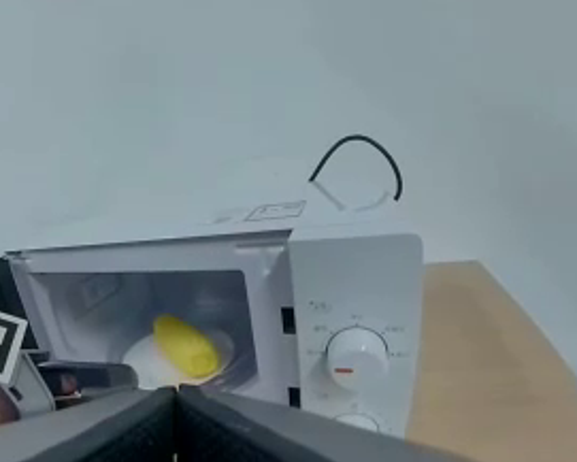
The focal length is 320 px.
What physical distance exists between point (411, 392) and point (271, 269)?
0.13 metres

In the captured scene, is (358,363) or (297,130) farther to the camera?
(297,130)

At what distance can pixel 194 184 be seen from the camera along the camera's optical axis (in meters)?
0.75

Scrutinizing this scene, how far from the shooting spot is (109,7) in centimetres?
65.3

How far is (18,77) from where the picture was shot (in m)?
0.73

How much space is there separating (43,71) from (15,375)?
0.98 m

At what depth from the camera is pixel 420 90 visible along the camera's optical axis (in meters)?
0.64

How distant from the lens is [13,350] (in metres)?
0.16

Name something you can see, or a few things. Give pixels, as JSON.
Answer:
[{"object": "corn", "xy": [184, 343]}]

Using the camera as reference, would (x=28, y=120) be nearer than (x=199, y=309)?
No

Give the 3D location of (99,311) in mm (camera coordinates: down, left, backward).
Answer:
(130, 284, -426)

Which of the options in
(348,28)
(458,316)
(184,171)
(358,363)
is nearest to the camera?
(358,363)

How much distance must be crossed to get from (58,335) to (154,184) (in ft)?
1.71

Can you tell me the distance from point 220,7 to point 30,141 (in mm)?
729

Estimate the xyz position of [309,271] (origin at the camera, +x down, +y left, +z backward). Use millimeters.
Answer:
(24, -13, -198)

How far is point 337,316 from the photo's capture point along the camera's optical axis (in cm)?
20.2

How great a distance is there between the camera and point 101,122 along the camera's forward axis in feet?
2.43

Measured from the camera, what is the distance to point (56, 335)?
1.031 feet
